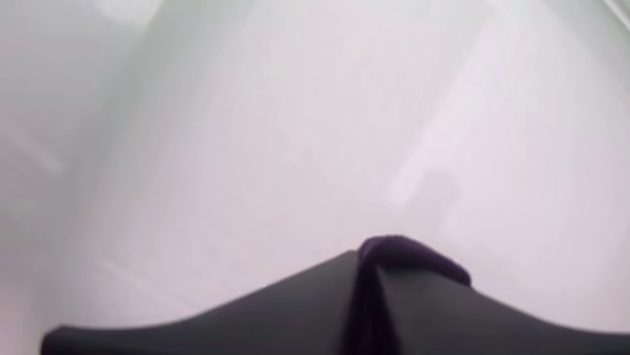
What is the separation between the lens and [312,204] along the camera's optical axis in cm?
77.9

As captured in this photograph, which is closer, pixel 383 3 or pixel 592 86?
pixel 383 3

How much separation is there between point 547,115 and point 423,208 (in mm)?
323

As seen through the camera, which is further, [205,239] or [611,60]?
[611,60]

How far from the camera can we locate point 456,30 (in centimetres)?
79.0

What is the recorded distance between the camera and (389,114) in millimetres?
785

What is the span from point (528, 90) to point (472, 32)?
0.542 feet

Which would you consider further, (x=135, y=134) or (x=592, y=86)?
(x=592, y=86)

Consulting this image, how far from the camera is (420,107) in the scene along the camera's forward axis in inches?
31.30

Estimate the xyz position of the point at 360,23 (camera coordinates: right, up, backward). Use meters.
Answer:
(0.074, 0.256, -0.756)

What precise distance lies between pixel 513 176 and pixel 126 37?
2.421 feet

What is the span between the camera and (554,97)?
849 mm

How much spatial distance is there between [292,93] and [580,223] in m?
0.668

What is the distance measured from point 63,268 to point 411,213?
61.3 cm

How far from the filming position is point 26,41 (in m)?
0.649

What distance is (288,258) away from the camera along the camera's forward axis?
2.567ft

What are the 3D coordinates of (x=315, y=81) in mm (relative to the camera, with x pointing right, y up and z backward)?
(0, 156, -754)

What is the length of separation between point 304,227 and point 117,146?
1.092 ft

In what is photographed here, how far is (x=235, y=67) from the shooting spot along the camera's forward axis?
726 millimetres

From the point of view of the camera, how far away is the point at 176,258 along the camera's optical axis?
2.443 feet

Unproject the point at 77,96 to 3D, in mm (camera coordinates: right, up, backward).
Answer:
(-385, 122, -680)
